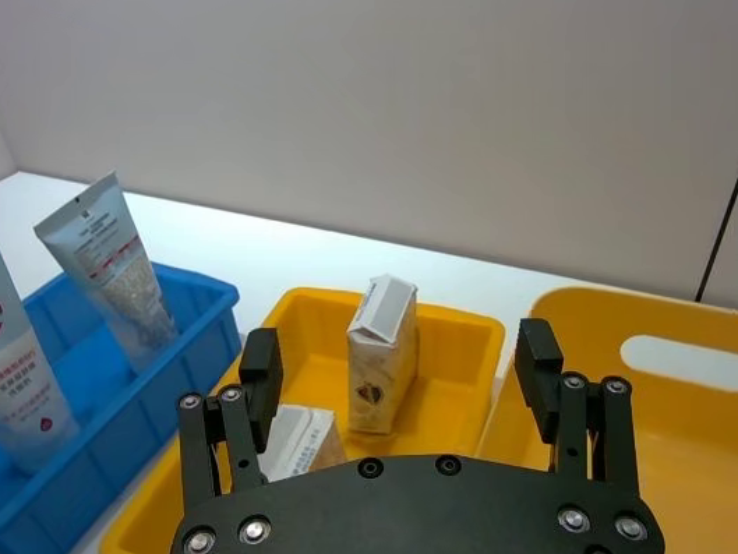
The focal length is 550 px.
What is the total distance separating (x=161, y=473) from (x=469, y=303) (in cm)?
32.6

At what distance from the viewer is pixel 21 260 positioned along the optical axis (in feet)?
2.233

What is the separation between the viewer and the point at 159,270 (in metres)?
0.502

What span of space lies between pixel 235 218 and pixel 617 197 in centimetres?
45.6

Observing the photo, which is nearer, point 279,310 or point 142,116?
point 279,310

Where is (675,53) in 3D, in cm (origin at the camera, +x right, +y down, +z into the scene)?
(23.4, -17.0, 41.4)

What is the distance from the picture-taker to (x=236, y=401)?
0.154m

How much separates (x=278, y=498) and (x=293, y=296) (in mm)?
343

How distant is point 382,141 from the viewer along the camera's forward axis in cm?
57.2

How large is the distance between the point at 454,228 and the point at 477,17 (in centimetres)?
21.5

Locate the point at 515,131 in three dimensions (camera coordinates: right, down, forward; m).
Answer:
(0.135, -0.133, 0.505)

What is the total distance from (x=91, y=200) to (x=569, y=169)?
15.87 inches

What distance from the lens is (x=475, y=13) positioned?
1.508 ft

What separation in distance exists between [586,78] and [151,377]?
41.4 centimetres

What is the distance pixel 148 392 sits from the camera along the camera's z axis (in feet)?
1.318

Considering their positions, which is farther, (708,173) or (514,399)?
(708,173)

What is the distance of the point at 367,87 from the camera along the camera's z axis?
543 mm

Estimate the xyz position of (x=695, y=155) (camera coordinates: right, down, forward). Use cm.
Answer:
(27.1, -10.1, 45.0)

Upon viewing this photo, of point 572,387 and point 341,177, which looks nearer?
point 572,387

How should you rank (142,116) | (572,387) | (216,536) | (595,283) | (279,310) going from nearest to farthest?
1. (216,536)
2. (572,387)
3. (279,310)
4. (595,283)
5. (142,116)

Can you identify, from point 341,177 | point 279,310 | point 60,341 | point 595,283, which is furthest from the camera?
point 341,177

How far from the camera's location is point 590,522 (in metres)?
0.103

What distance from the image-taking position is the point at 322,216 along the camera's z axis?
672 millimetres
